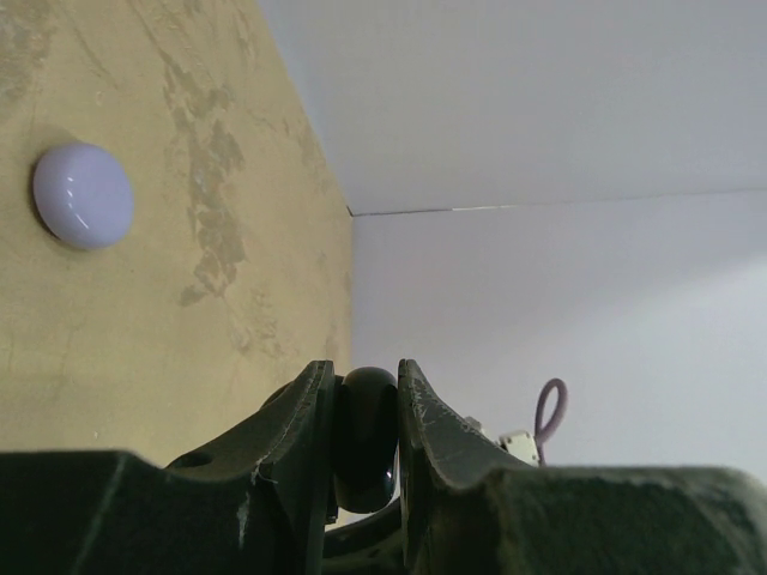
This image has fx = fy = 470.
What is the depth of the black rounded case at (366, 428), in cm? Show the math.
True size ≈ 4.0 cm
Opposite edges: (362, 513), (369, 367)
Size in pixels = √((369 - 362)² + (513 - 367)²) = 146 px
Depth = focal length × true size / size in pixels = 470 × 4.0 / 146 = 12.9 cm
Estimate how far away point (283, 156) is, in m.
0.545
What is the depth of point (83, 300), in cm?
22.8
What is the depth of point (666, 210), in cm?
93.6
